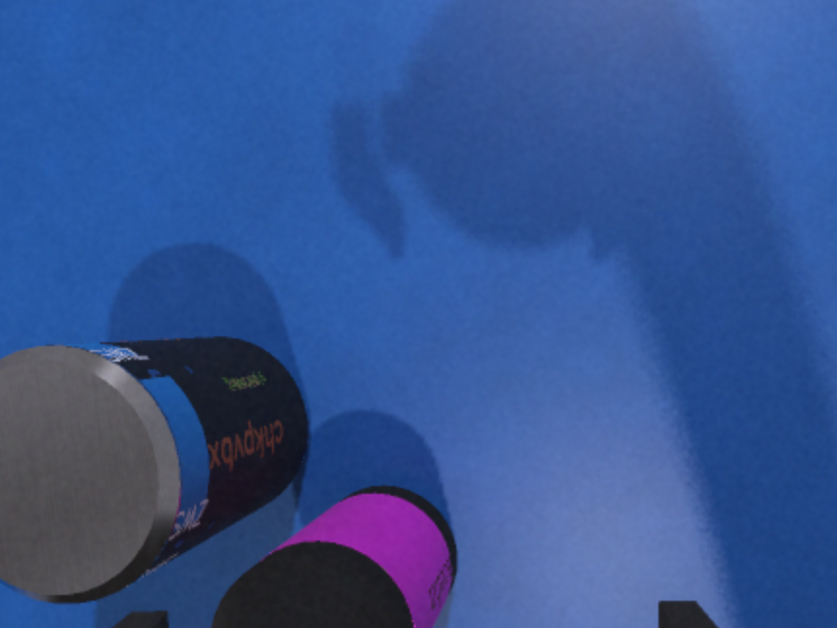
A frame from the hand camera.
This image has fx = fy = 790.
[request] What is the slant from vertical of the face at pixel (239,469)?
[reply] 0°
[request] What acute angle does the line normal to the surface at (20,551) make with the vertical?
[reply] 0°
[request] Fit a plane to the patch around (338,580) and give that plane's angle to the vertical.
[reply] 32°
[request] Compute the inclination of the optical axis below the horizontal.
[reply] 78°
